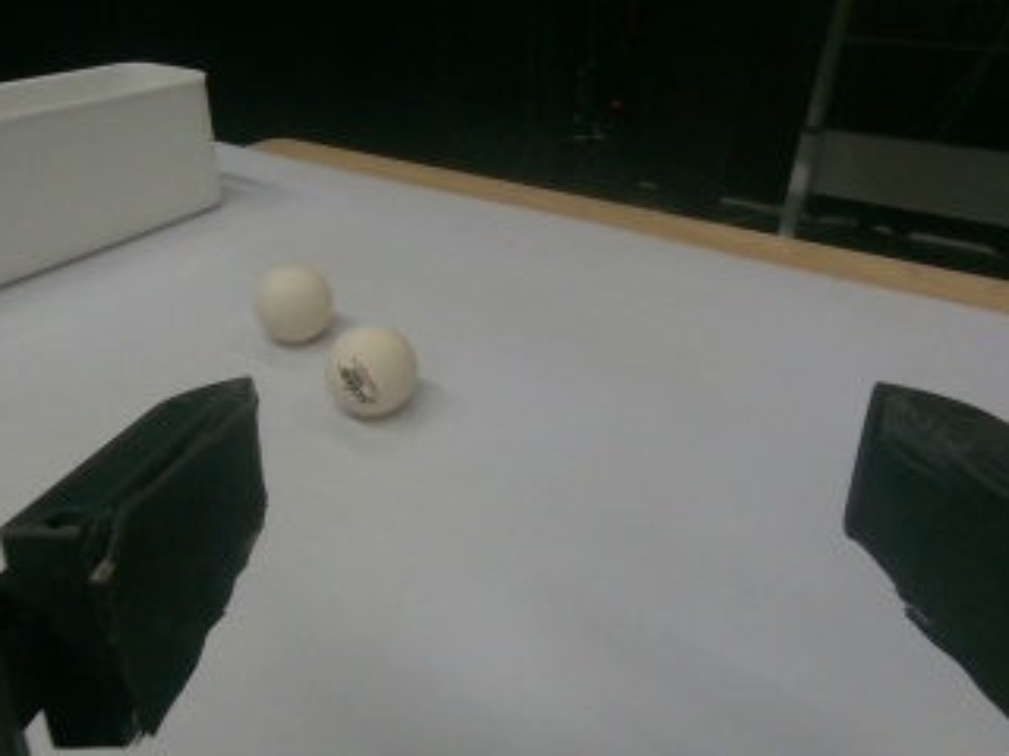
> Determine the vector, in centimeters, from the camera's origin to the plain ball, with components along x right, y down, z forward.
(-9.3, -3.4, 33.8)
